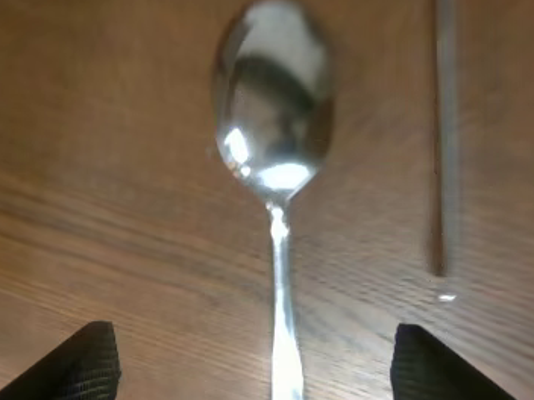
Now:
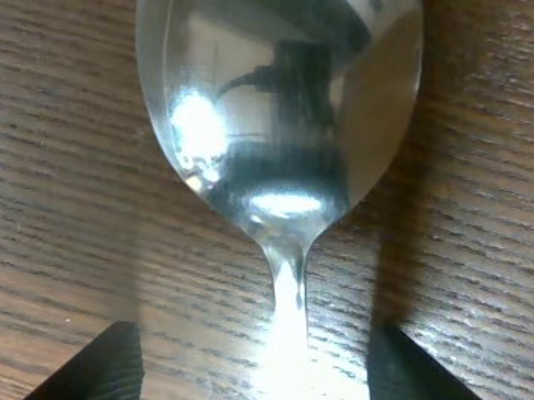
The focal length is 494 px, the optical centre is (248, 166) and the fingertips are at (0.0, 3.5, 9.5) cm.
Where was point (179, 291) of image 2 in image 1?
[224, 232]
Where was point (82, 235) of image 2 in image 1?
[176, 202]
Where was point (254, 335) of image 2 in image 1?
[263, 256]
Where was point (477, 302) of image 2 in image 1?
[376, 238]
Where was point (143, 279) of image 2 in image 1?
[206, 225]
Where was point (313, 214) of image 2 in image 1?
[290, 189]
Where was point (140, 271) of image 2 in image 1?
[204, 221]
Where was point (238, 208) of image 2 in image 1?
[256, 186]
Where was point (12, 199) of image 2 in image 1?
[142, 183]
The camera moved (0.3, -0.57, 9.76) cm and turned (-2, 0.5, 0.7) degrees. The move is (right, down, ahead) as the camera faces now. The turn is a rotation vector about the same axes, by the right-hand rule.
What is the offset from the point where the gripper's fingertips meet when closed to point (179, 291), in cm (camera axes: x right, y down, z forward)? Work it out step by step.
Match in image 1: (224, 232)
Lens distortion: small
With the camera's turn undone = (224, 232) rotated by (2, -0.5, -0.7) degrees = (220, 215)
Disparity in y = 215 − 291 = -76 px
Pixels from centre = 215 − 166 = 49 px
Depth = (focal length × move down − pixels from centre × move ahead) ÷ disparity = (494 × (-0.57) − 49 × 9.76) ÷ (-76) = (-281.58 − 478.24) ÷ (-76) = -759.82 ÷ (-76) = 10.0 cm
Right of the camera = (x − centre x) × depth ÷ focal length = (179 − 248) × 10.0 ÷ 494 = -1.4 cm
Down from the camera = (y − centre y) × depth ÷ focal length = (291 − 166) × 10.0 ÷ 494 = 2.5 cm
From the fingertips = (right, down, depth) − fingertips = (-1.4, 2.5, 10.0) − (0.0, 3.5, 9.5) = (-1.4, -1.0, 0.5) cm
Between the fingers? maybe
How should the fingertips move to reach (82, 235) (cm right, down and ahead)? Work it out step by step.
Match in image 1: (176, 202)
Lens distortion: small
With the camera's turn undone = (176, 202) rotated by (2, -0.5, -0.7) degrees = (172, 186)
Disparity in x = 172 − 82 = 90 px
Pixels from centre = 172 − 248 = -76 px
Depth = (focal length × move right − pixels from centre × move ahead) ÷ disparity = (494 × 0.3 − (-76) × 9.76) ÷ 90 = (148.2 − (-741.76)) ÷ 90 = 889.96 ÷ 90 = 9.9 cm
Right of the camera = (x − centre x) × depth ÷ focal length = (82 − 248) × 9.9 ÷ 494 = -3.3 cm
Down from the camera = (y − centre y) × depth ÷ focal length = (235 − 166) × 9.9 ÷ 494 = 1.4 cm
From the fingertips = (right, down, depth) − fingertips = (-3.3, 1.4, 9.9) − (0.0, 3.5, 9.5) = (-3.3, -2.1, 0.4) cm
Between the fingers? maybe
